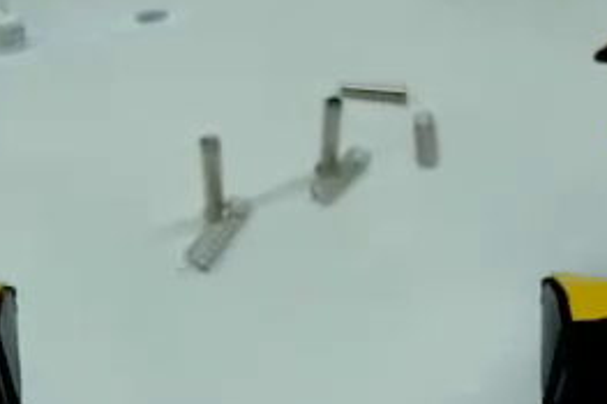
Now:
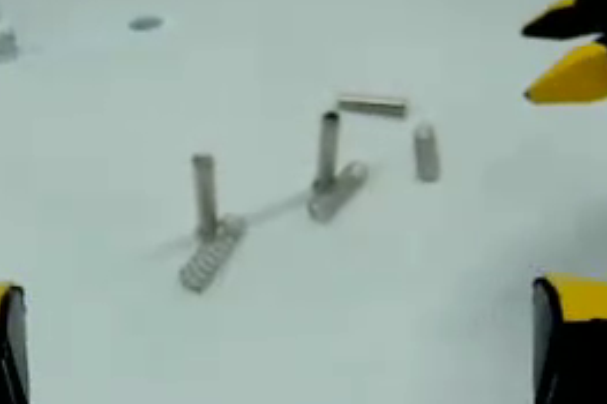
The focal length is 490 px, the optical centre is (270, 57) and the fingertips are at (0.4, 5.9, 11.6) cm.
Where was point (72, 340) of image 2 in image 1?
[77, 321]
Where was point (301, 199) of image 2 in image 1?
[304, 182]
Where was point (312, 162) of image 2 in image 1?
[315, 146]
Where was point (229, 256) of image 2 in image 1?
[235, 237]
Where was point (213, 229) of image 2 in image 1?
[219, 211]
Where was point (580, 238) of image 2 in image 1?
[576, 225]
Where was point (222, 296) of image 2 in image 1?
[227, 276]
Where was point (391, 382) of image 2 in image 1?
[392, 359]
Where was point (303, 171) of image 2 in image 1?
[306, 155]
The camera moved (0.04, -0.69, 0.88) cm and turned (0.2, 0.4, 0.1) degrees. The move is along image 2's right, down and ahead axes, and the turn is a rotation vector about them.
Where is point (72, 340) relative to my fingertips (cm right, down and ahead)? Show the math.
Same point in image 1: (77, 321)
Lens distortion: too large to triangulate
Depth by eye ~ 20.6 cm
Right of the camera ~ -10.1 cm
Down from the camera ~ 14.5 cm
From the fingertips = (right, down, depth) - fingertips = (-10.1, 14.5, 20.6) - (0.4, 5.9, 11.6) = (-10.5, 8.6, 9.0) cm
Would closing now pinch that exact spot? no
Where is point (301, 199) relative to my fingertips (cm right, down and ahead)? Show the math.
Same point in image 1: (304, 182)
Lens distortion: too large to triangulate
Depth by eye ~ 31.2 cm
Right of the camera ~ 2.0 cm
Down from the camera ~ 9.4 cm
From the fingertips = (right, down, depth) - fingertips = (2.0, 9.4, 31.2) - (0.4, 5.9, 11.6) = (1.6, 3.5, 19.6) cm
Would closing now pinch that exact spot? no
